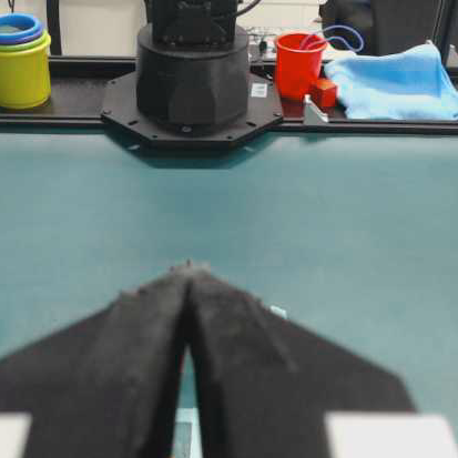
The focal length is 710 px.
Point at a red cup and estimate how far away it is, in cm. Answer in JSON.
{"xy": [297, 63], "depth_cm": 78.7}
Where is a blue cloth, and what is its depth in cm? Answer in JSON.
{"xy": [398, 83], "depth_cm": 83.7}
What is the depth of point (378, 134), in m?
0.782
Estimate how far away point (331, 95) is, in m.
0.793
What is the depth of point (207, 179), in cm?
69.6
